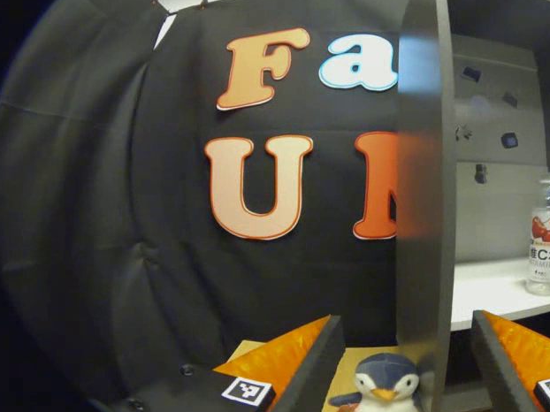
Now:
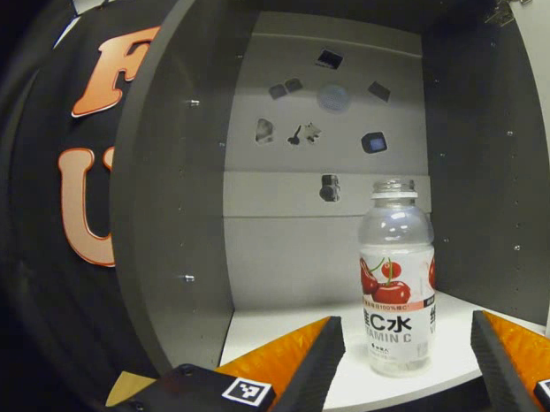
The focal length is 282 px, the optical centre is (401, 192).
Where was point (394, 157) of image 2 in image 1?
[523, 152]
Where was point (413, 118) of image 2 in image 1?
[535, 122]
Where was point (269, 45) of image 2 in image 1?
hidden
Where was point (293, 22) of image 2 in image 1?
hidden
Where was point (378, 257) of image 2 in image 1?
[547, 215]
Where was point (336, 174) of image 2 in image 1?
[485, 163]
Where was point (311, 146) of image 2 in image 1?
[467, 142]
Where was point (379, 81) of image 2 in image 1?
[509, 92]
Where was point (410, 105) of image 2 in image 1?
[532, 111]
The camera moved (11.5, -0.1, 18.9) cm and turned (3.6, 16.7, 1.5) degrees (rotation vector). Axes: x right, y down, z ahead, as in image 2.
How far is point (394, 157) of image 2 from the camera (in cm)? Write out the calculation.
Same point in image 1: (523, 152)
Lens distortion: too large to triangulate
Depth ≈ 52.9 cm
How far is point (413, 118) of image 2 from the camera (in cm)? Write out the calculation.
Same point in image 1: (535, 122)
Lens distortion: too large to triangulate
Depth ≈ 55.4 cm
